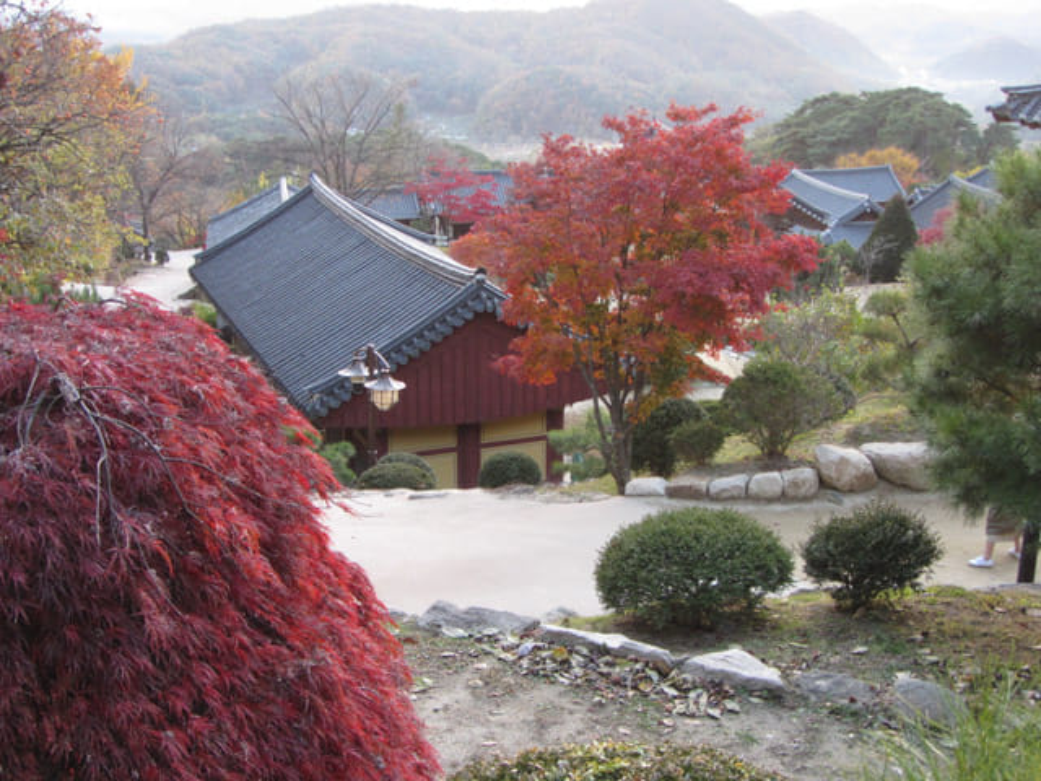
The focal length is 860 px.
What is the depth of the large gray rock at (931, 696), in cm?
409.0
